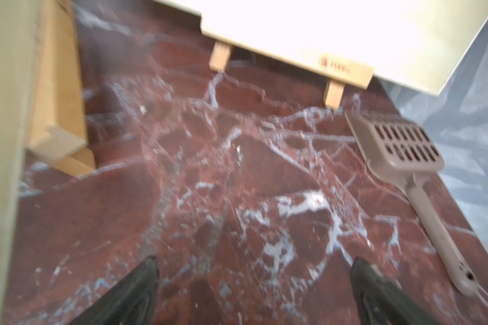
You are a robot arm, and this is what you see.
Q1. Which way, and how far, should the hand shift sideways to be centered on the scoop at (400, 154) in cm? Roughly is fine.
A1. 16 cm to the right.

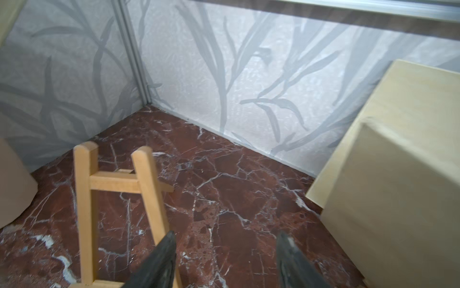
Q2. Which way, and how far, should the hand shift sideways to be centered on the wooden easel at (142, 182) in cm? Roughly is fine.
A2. 10 cm to the left.

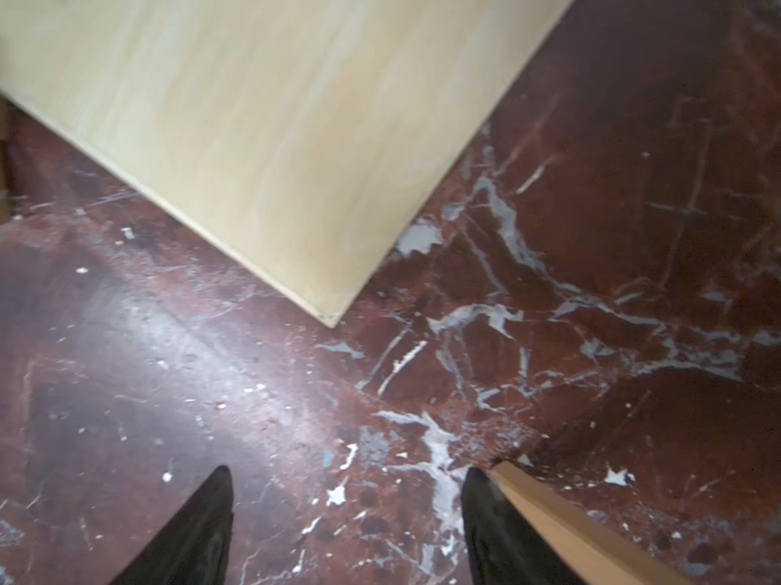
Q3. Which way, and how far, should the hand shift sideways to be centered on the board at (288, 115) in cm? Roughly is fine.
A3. 2 cm to the left.

